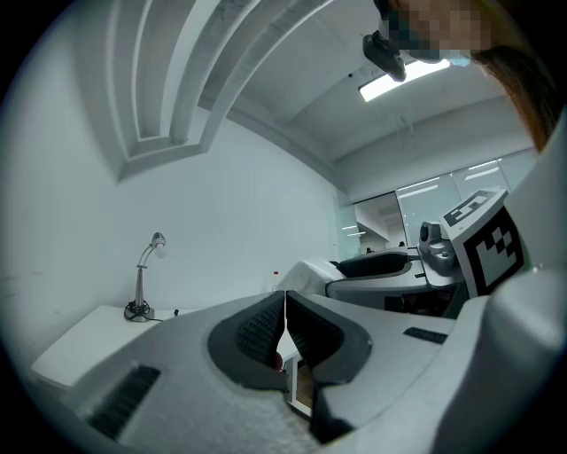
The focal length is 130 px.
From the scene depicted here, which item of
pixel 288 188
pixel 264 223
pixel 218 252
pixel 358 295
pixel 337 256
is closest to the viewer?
pixel 358 295

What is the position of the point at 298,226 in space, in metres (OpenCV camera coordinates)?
(0.142, 0.003, 1.390)

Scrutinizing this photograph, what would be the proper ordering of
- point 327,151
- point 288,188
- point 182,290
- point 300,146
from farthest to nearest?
1. point 327,151
2. point 300,146
3. point 288,188
4. point 182,290

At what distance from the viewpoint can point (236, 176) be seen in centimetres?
102.1

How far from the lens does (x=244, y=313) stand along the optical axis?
0.214 feet

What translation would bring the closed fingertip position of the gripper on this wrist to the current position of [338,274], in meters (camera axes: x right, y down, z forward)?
(0.061, 0.008, 0.047)

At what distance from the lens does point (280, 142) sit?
1714mm

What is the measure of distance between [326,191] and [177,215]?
6.285 ft

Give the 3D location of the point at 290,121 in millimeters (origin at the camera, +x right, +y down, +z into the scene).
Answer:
(91, -1724, 1860)

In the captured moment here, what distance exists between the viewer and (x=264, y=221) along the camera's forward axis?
112.3cm

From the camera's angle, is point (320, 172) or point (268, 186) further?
point (320, 172)

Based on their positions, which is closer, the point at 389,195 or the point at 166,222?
the point at 166,222

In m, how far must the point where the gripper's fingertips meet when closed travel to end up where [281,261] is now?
1.079

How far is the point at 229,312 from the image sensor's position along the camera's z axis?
2.51 inches

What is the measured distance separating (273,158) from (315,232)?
3.222 ft

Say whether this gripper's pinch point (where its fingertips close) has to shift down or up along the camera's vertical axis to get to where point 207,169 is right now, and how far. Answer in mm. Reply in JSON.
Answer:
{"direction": "up", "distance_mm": 472}

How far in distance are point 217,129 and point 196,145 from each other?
256 millimetres

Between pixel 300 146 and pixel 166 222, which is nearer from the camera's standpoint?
pixel 166 222

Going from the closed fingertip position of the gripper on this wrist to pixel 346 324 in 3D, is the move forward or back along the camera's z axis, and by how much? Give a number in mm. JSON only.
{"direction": "back", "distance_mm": 57}

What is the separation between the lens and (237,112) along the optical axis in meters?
1.308

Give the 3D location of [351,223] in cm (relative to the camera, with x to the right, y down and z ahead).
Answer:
(125.2, -6.1, 236.0)

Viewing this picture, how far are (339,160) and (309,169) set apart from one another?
150.4cm

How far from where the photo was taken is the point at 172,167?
0.699 metres

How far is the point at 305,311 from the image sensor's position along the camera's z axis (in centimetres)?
7.8

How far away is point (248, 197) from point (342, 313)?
3.575 feet

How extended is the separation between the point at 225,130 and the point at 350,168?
2.540 meters

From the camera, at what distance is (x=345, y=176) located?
2659mm
